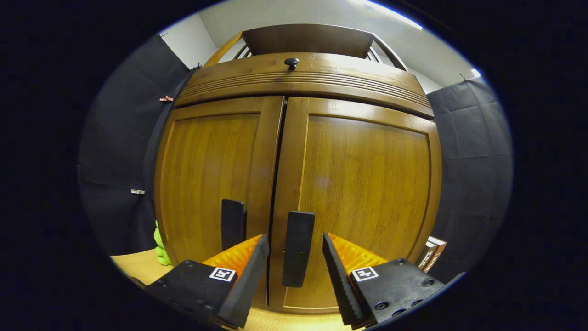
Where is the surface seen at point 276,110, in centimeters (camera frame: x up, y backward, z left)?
(10.3, -20.9, 2.8)

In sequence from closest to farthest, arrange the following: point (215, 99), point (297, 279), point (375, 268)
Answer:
point (375, 268)
point (297, 279)
point (215, 99)

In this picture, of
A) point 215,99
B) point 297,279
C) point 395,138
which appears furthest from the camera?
point 215,99

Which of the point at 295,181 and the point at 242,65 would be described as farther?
the point at 242,65

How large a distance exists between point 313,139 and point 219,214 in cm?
19.3

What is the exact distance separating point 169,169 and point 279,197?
234 millimetres

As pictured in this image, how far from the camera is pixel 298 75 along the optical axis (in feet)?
0.70

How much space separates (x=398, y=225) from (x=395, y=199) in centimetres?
4.7

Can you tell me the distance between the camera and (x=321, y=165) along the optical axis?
191 millimetres

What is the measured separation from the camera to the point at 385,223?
6.75 inches

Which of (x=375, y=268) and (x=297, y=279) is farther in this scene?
(x=297, y=279)

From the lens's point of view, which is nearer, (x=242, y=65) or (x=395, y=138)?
(x=395, y=138)

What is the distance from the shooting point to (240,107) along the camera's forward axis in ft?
0.70

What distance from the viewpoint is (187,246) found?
20.1cm

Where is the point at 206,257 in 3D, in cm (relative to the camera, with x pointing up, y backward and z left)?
(-19.4, -19.7, 17.2)

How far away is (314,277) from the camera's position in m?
0.17

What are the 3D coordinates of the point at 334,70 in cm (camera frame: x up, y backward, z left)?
(21.0, -21.1, -7.4)

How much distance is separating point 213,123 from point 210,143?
0.135 feet

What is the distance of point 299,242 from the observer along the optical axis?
0.15m

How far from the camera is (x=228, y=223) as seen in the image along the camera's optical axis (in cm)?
16.6

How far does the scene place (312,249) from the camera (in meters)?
0.18

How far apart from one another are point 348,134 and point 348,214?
0.12 metres

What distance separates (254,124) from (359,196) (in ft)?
0.63
